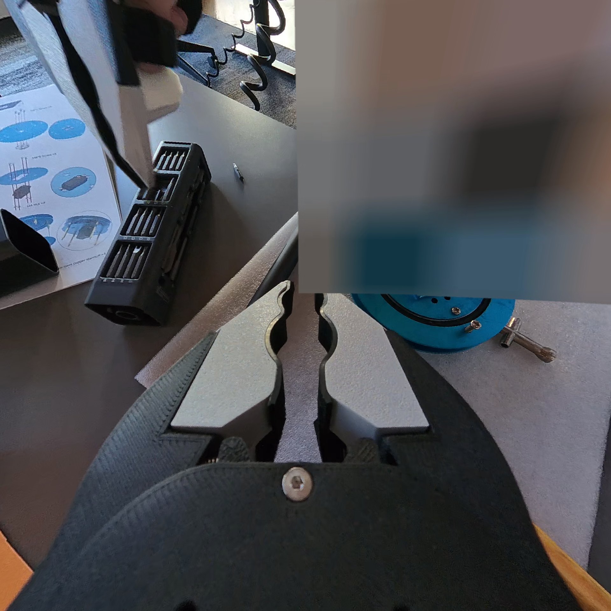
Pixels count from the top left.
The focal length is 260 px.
Prompt: Guess how far the metal T-key near (525, 344) is from the lens. I need it in cm. Answer in JSON.
Response: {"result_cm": 18.8}

Prompt: the spot at pixel (162, 399) or the spot at pixel (91, 295) nearer to camera
Answer in JSON.
Response: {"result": "spot at pixel (162, 399)"}

Prompt: How far is the spot at pixel (139, 263) from where the picture was taken (cm)? Answer in JSON.
Response: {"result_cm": 17.8}

Prompt: Is the grey foam mat near (495, 413) more distant from the camera than 8cm? Answer in JSON.
Response: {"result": true}

Prompt: quick q: the spot at pixel (250, 92) farther from cam than the spot at pixel (212, 138)? Answer in JSON.
Response: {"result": true}

Prompt: At what distance from the camera does the spot at pixel (562, 431) appear (cm)? Answer in JSON.
Response: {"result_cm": 16.9}

